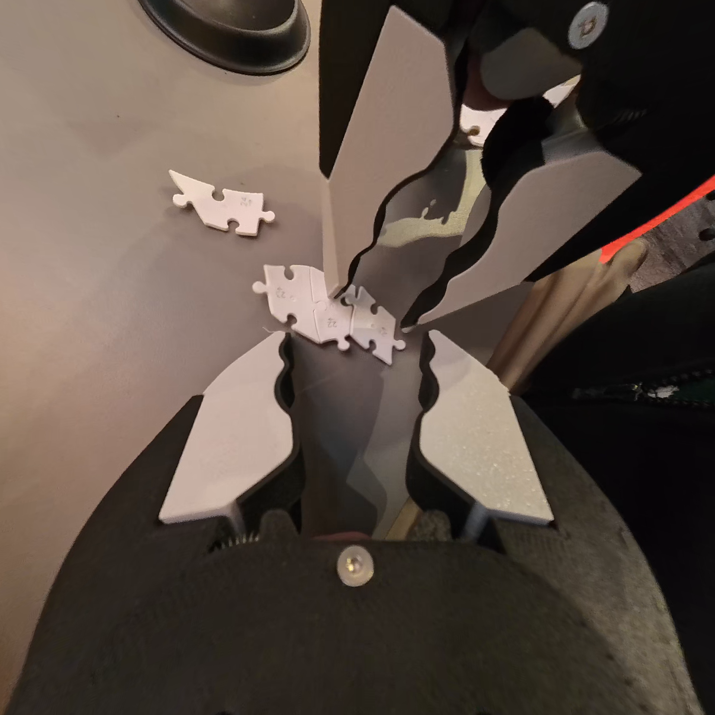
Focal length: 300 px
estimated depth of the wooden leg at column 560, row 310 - 9 inches
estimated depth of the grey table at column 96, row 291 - 5 inches
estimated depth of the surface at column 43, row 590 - 4 inches
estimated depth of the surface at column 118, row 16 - 6 inches
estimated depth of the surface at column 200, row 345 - 5 inches
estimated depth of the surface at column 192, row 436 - 3 inches
